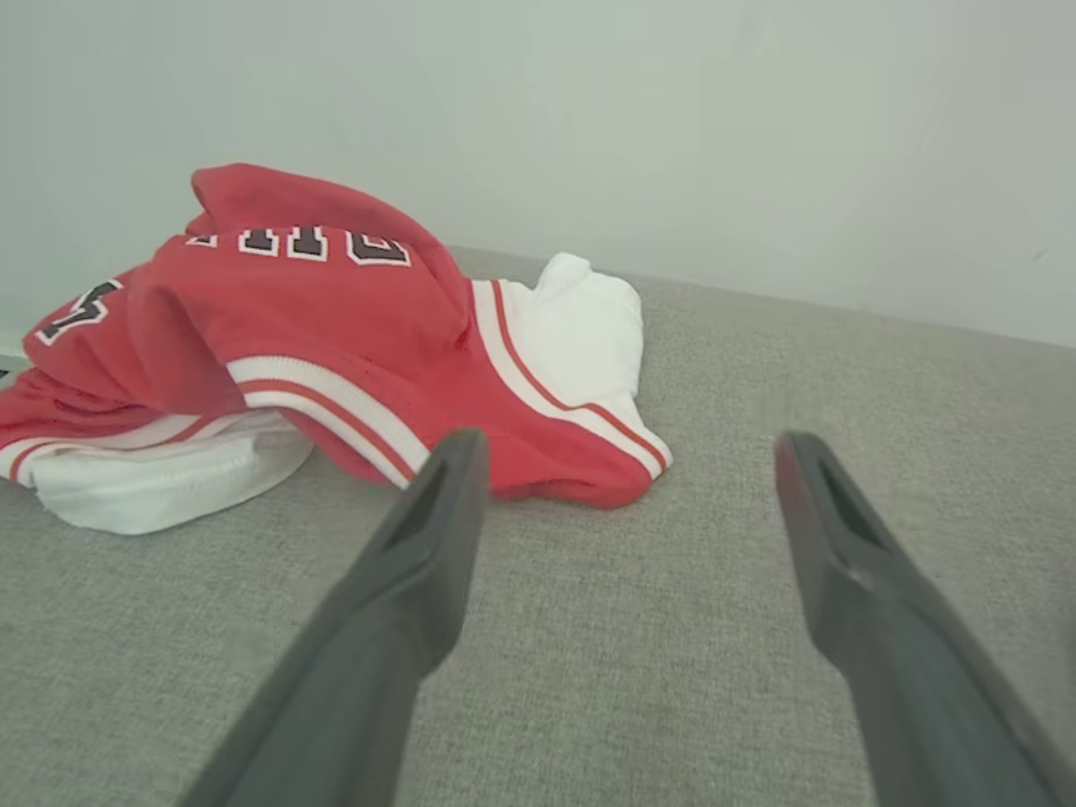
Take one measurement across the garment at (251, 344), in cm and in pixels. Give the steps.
Real size ≈ 23.7 cm
Edges: (30, 357), (640, 323)
Size in the image = √((640 − 30)² + (357 − 323)²) = 611 px
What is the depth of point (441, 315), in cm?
28.2
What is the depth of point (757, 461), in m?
0.276
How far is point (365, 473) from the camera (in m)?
0.230
